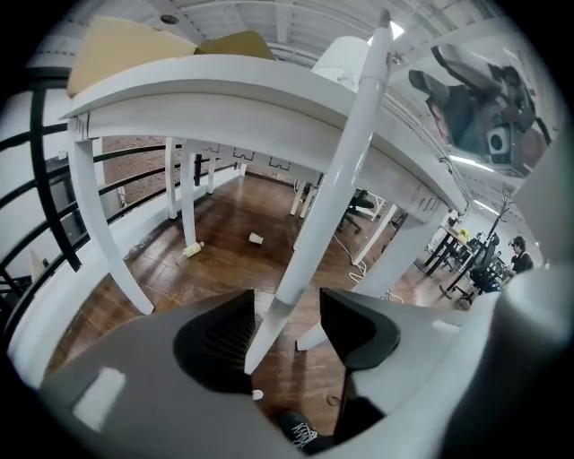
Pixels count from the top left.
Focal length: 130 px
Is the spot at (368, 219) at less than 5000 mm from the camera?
Yep

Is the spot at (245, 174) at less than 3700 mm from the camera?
Yep

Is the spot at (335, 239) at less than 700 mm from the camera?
Nope

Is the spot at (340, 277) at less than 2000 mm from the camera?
Yep

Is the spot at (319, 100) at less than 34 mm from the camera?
Nope

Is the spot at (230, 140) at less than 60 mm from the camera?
Nope

